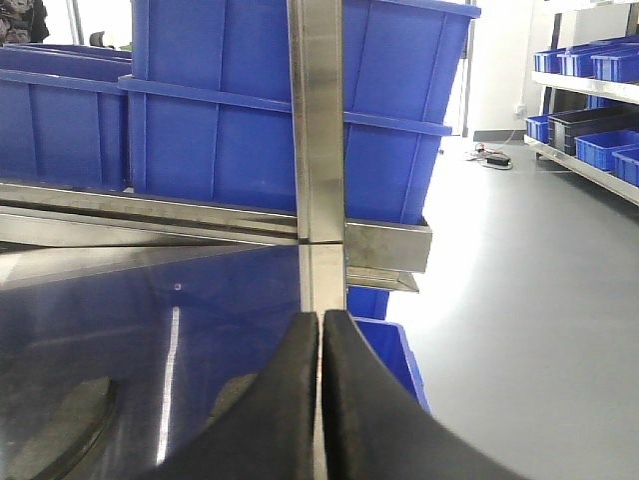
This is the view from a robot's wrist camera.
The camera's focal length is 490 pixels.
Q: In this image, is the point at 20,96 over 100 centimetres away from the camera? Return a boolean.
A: False
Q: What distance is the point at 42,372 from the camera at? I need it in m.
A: 0.402 metres.
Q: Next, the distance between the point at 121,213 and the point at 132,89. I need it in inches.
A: 6.8 inches.
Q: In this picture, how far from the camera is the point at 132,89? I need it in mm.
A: 669 millimetres.
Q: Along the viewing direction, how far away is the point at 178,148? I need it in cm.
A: 71.7 centimetres.
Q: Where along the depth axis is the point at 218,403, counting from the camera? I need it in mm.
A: 348 millimetres.
